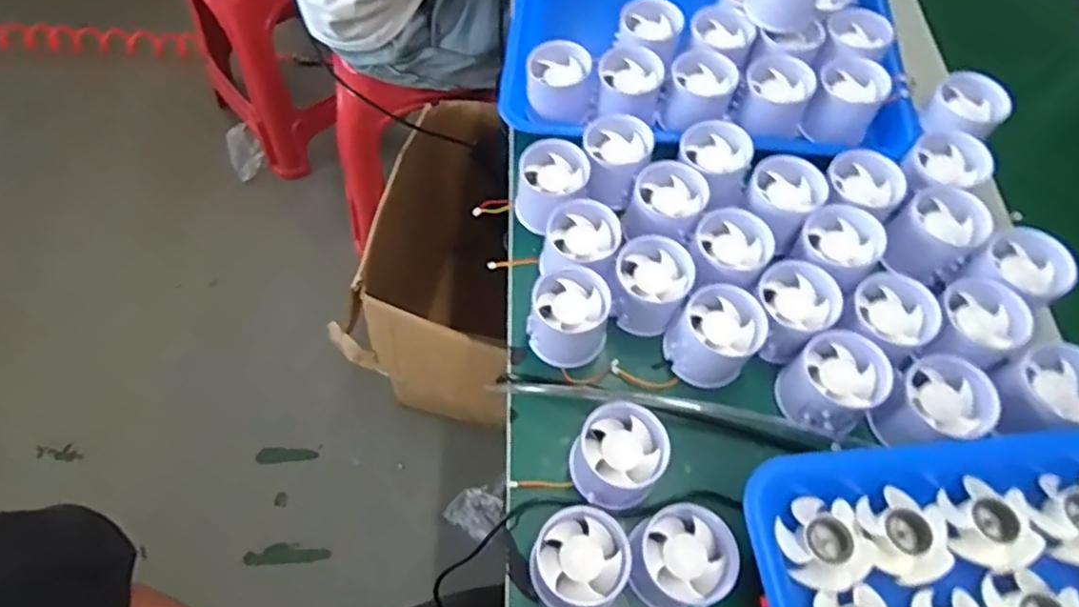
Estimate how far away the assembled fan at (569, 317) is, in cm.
45.6
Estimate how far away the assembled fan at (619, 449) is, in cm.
40.9
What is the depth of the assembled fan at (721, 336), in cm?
44.3
